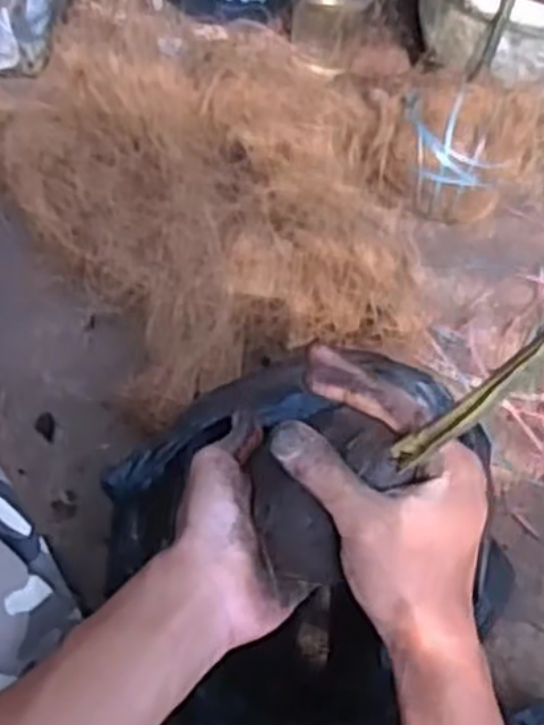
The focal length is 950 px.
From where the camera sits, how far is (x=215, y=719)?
0.627 metres

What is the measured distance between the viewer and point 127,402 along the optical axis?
2.431 feet

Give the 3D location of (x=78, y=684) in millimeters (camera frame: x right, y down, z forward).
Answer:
(-83, 138, 390)

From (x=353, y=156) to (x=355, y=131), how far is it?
20 mm

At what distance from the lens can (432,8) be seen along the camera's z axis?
865 mm

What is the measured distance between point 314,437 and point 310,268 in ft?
1.263

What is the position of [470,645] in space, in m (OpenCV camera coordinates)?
(0.086, 0.123, 0.409)

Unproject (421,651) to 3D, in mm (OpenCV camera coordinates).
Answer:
(64, 125, 403)

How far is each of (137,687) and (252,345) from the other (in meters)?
0.394

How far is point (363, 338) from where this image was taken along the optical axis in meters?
0.758

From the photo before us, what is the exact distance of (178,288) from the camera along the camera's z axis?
2.436 feet

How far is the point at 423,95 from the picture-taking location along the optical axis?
2.691ft

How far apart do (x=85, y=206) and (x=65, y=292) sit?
2.92 inches

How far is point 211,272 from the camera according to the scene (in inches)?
29.34

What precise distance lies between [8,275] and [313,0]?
1.142ft

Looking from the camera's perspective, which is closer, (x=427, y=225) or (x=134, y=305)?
(x=134, y=305)

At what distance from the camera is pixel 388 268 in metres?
0.748

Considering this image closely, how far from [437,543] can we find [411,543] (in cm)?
1.3

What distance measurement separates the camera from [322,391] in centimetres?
45.5
